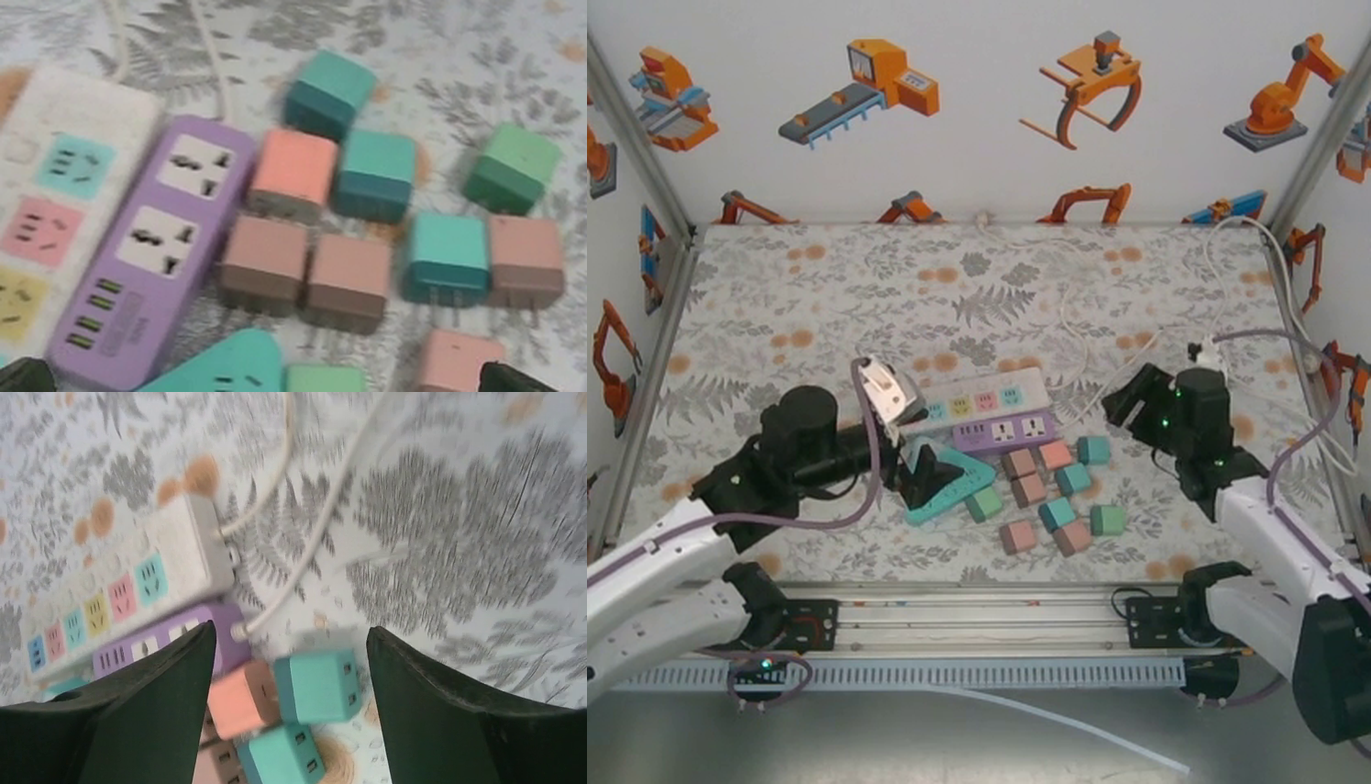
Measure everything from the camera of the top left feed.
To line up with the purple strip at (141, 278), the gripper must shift left.
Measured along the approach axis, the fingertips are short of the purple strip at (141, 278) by 14.3 centimeters.
